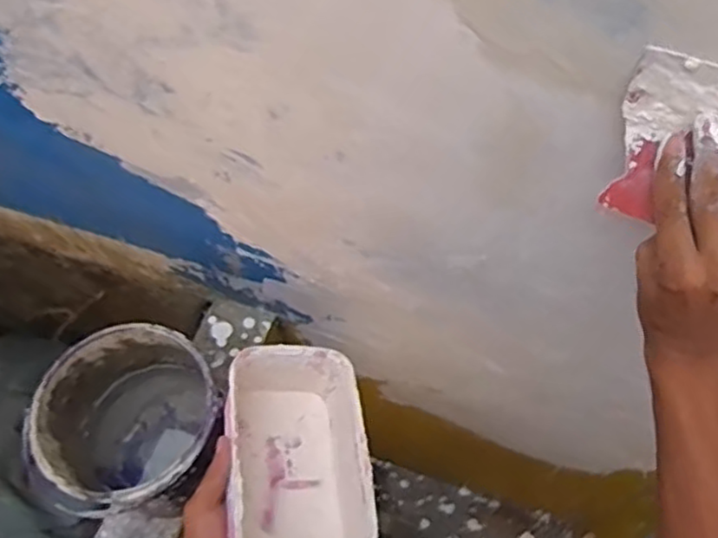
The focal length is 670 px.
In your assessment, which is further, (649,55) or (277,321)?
(277,321)

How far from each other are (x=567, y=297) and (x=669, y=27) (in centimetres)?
32.0

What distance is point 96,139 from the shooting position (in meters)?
0.701

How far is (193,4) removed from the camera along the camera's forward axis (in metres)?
0.472

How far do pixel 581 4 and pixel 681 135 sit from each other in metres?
0.099

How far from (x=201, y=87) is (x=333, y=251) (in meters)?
0.241

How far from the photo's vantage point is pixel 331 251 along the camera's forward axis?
0.735m

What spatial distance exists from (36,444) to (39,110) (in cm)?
33.3

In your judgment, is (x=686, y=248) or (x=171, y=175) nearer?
(x=686, y=248)

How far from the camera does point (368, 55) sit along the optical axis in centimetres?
44.8

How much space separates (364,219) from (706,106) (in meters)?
0.347

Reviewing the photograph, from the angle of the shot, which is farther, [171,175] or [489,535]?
[489,535]

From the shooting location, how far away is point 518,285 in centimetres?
63.5

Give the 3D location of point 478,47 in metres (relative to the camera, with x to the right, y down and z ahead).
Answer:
(0.074, -0.137, 0.410)

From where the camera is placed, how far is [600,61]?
1.244 ft

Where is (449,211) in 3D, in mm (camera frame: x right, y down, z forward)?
(81, -50, 587)

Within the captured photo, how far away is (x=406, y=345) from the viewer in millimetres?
891

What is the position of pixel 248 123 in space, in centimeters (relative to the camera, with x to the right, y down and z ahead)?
(-9.1, -12.2, 57.6)

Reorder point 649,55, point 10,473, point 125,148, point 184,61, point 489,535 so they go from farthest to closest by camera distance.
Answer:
point 489,535 → point 10,473 → point 125,148 → point 184,61 → point 649,55

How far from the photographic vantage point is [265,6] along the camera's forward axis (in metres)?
0.448

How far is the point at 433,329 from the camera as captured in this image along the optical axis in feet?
2.689

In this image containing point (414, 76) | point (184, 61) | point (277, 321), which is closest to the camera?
point (414, 76)

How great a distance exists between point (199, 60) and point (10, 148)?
15.43 inches
